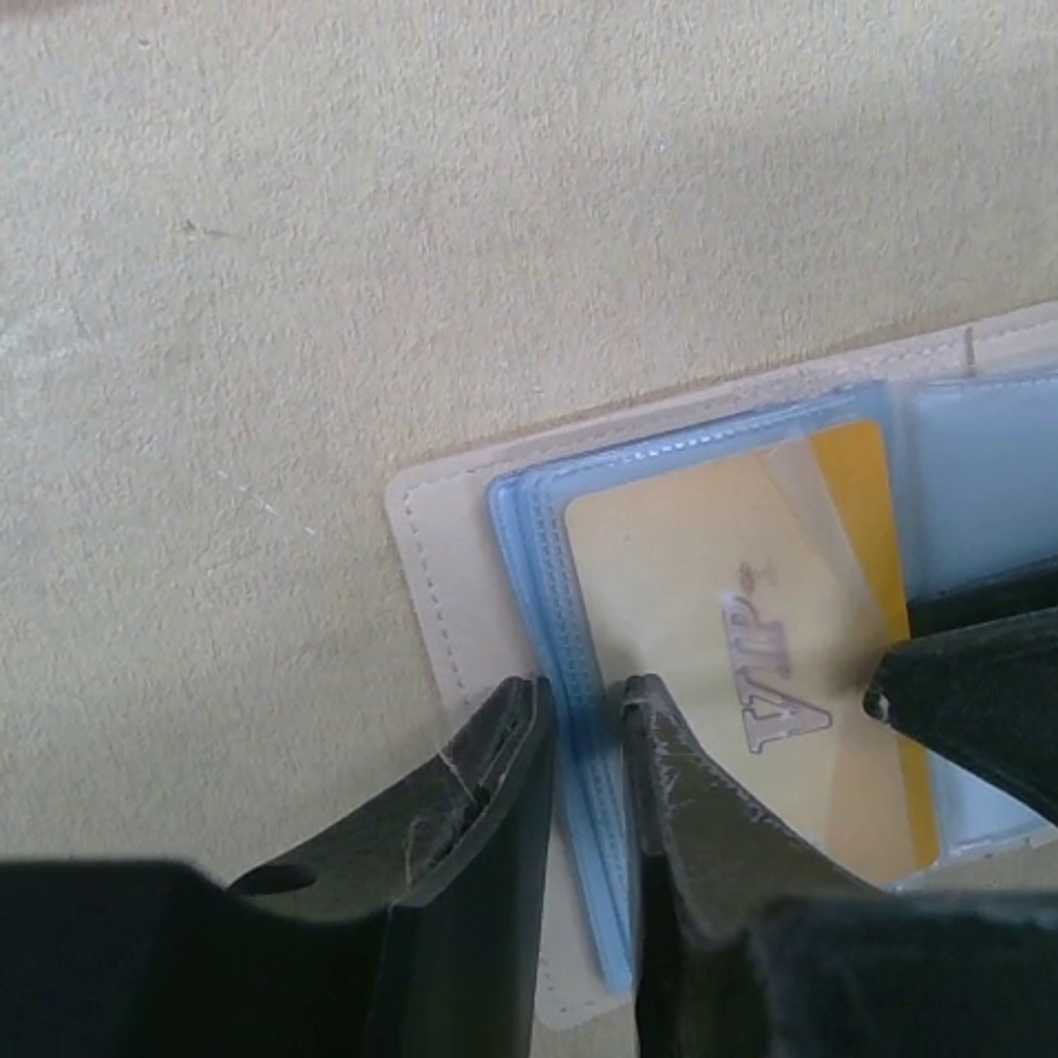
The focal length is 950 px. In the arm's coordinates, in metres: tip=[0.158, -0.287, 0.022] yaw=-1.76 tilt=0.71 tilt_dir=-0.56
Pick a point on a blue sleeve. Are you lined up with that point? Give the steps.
Blue sleeve: pixel (529, 529)
Where the gripper would land if lowered straight down: (572, 679)
Offset right in the picture ≈ -0.007 m
Offset up in the picture ≈ 0.025 m
Picture right, in the arm's axes = (cos(yaw), sin(yaw)) = (cos(-1.76), sin(-1.76)) = (-0.188, -0.982)
Picture up, in the arm's axes = (-sin(yaw), cos(yaw)) = (0.982, -0.188)
Move = offset right × picture right + offset up × picture up = -0.007 × (-0.188, -0.982) + 0.025 × (0.982, -0.188) = (0.026, 0.002) m
Goal = tip + move = (0.158, -0.287) + (0.026, 0.002) = (0.184, -0.285) m
Distance to move = √(0.026² + 0.002²) = 0.026 m
Lined up (within 0.02 m)? 0.026 ≥ 0.02, so no
